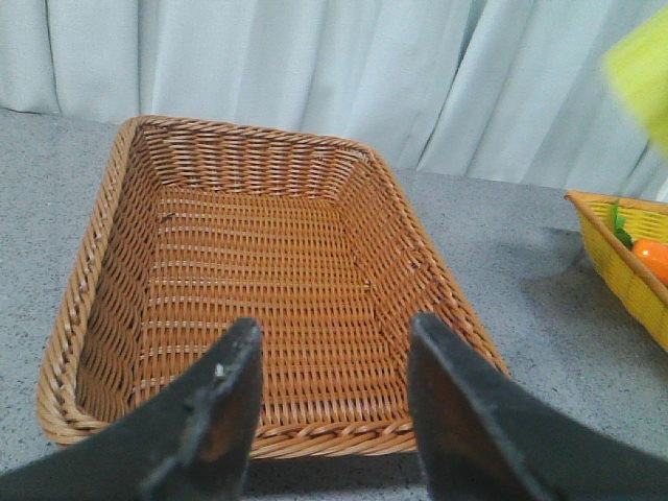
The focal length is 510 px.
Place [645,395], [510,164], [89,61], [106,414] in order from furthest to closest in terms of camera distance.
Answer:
[510,164]
[89,61]
[645,395]
[106,414]

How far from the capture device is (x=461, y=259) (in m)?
0.53

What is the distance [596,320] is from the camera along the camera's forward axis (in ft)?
1.62

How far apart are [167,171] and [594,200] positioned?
0.46m

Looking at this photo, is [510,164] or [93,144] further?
[510,164]

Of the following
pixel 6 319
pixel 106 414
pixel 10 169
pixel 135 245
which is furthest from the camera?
pixel 10 169

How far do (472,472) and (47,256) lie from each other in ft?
1.26

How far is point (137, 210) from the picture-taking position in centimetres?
39.0

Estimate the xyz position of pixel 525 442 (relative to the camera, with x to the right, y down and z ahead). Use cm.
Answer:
(2.3, 2.6, 6.3)

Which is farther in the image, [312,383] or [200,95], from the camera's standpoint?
[200,95]

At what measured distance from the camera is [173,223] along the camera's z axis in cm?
43.0

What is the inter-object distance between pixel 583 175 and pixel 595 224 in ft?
0.86

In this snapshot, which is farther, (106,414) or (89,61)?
(89,61)

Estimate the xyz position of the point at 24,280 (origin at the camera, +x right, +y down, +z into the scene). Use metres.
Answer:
(-0.213, 0.035, 0.356)

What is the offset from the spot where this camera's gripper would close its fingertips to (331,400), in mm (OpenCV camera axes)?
(-2, 74, 208)

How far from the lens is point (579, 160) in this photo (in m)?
0.74

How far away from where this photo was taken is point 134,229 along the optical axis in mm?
373

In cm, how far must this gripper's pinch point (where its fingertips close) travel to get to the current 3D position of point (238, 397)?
3.3

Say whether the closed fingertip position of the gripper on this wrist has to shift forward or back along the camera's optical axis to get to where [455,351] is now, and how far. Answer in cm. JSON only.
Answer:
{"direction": "back", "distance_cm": 2.4}

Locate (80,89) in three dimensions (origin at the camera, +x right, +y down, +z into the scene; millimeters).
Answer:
(-260, -144, 532)

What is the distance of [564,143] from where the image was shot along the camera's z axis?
2.319 feet

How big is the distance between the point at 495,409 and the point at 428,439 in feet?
0.10

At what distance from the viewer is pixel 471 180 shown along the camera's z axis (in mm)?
699

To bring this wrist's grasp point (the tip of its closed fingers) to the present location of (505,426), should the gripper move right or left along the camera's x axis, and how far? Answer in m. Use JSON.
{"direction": "right", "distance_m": 0.023}

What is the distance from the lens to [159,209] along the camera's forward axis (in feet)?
1.44

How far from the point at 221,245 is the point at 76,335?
181 millimetres

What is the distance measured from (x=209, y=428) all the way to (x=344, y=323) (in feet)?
1.05
